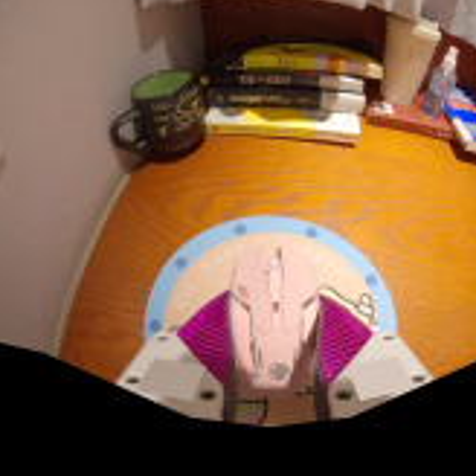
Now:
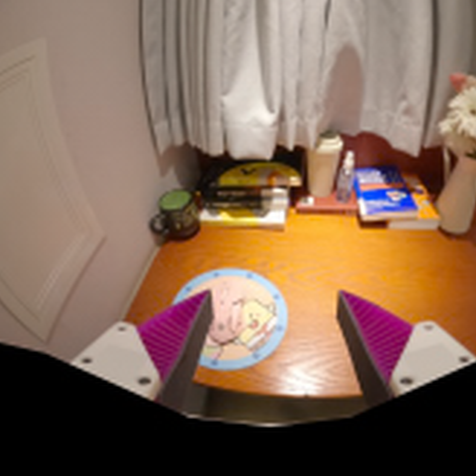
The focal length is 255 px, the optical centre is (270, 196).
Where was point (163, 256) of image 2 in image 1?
[136, 193]
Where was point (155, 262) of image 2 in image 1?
[119, 205]
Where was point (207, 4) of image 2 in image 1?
out of view
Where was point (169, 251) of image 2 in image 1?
[147, 181]
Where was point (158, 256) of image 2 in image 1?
[125, 193]
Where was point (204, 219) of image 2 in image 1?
[213, 121]
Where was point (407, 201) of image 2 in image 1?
out of view
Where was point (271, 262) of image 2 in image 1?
[347, 205]
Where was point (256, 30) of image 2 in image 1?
out of view
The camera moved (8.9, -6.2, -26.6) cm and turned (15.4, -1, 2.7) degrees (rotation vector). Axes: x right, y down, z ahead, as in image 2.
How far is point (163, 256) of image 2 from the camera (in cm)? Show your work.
In image 1: (136, 193)
Lens distortion: too large to triangulate
Depth by eye ≈ 54.4 cm
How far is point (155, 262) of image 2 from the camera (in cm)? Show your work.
In image 1: (119, 205)
Lens distortion: too large to triangulate
Depth by eye ≈ 52.9 cm
